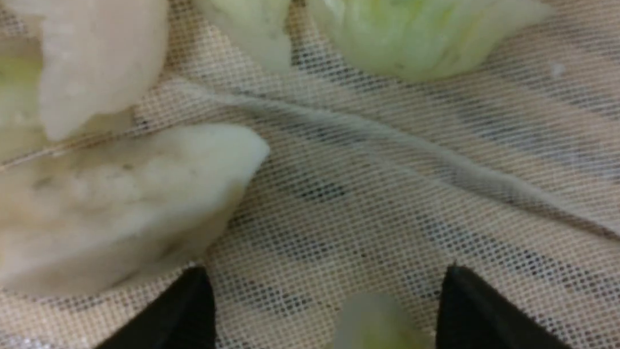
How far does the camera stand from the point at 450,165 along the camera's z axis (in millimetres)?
127

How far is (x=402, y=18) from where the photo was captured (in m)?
0.099

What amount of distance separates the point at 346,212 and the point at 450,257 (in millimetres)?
28

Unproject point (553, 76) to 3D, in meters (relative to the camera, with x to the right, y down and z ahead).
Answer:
(0.060, -0.024, 0.127)

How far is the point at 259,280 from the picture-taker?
0.406 ft

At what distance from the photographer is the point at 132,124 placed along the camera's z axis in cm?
12.2

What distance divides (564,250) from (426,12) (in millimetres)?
70

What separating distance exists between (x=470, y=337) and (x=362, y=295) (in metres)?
0.033

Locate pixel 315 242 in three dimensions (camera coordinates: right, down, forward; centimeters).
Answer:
(0.1, 1.6, 12.5)

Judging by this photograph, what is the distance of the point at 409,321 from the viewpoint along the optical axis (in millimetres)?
123

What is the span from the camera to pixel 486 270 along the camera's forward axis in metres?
0.126

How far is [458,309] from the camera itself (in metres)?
0.103

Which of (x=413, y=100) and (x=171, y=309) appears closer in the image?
(x=171, y=309)

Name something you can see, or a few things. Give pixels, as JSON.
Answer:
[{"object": "beige dumpling", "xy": [99, 205]}, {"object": "pale green dumpling", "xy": [376, 336]}]

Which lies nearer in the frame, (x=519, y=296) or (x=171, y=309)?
(x=171, y=309)

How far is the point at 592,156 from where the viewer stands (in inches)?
5.03

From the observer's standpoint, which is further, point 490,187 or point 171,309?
point 490,187
